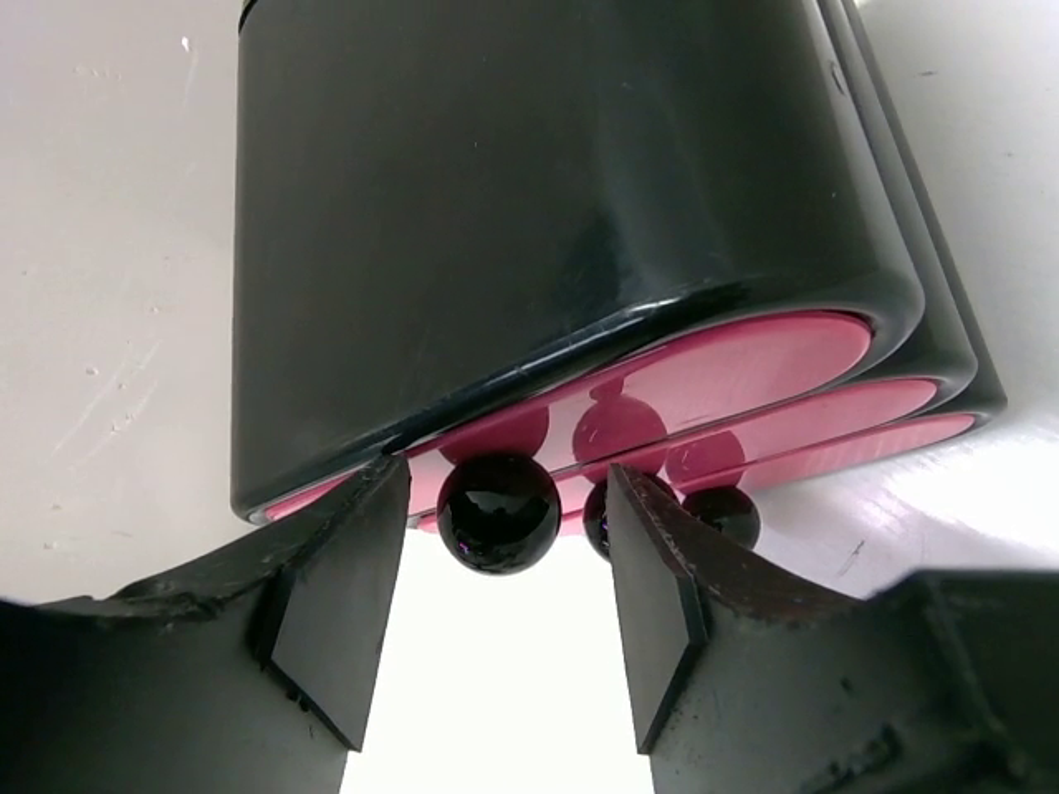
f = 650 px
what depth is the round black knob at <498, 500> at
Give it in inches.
6
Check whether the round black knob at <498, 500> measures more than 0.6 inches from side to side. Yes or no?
Yes
